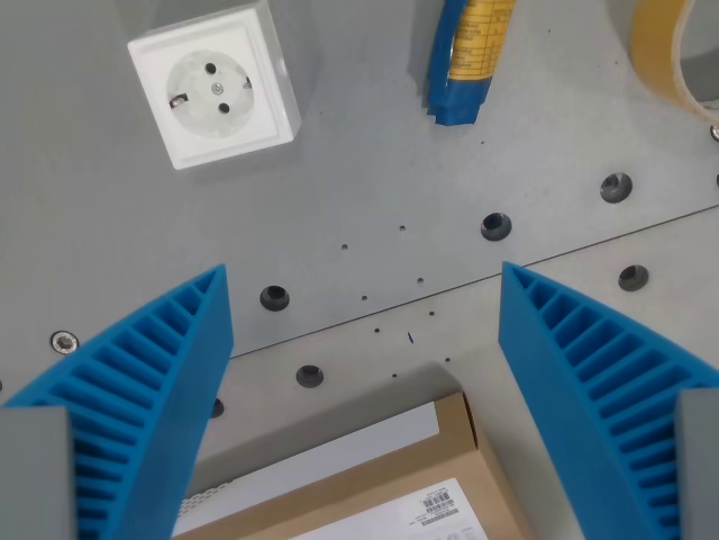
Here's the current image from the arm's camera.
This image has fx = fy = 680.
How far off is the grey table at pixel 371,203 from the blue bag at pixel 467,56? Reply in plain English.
Just about 4.0 in.
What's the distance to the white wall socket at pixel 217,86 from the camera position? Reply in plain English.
The camera is 13.1 in from the white wall socket at pixel 217,86.
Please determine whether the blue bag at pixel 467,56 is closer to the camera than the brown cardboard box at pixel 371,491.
yes
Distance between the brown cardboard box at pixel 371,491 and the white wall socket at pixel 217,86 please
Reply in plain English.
Roughly 9.6 in in a straight line.
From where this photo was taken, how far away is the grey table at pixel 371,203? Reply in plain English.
Its depth is about 15.5 in.
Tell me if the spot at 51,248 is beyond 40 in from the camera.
no
